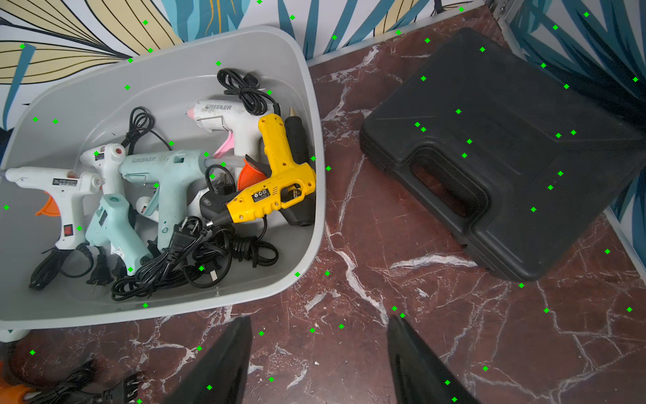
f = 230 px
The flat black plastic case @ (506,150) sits 26 centimetres from the gripper's fingertips.
